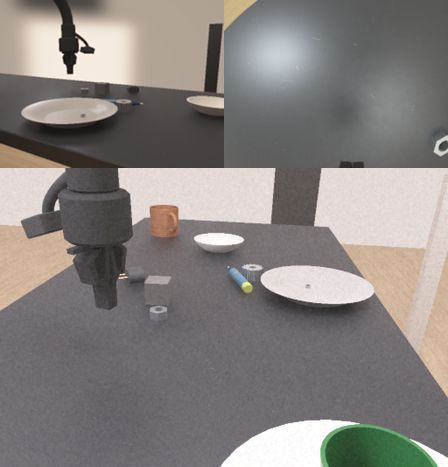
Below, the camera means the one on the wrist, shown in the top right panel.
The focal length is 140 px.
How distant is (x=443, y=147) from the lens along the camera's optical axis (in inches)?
4.69

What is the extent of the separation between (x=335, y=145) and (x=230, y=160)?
242 millimetres

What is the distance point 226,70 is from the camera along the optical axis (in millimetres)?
171

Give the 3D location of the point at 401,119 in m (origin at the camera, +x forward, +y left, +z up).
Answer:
(0.134, -0.070, -0.037)

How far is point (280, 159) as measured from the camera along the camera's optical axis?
17.2 centimetres

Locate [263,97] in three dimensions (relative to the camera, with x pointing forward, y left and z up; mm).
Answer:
(162, 93, -13)

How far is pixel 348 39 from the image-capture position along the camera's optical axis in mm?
135

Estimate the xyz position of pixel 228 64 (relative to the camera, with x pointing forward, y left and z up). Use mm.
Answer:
(169, 163, 39)

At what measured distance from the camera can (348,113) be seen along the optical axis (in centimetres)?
14.4

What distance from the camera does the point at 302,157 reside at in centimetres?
16.4

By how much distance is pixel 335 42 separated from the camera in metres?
0.14

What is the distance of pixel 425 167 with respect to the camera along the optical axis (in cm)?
13.4

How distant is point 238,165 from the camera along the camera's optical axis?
199mm
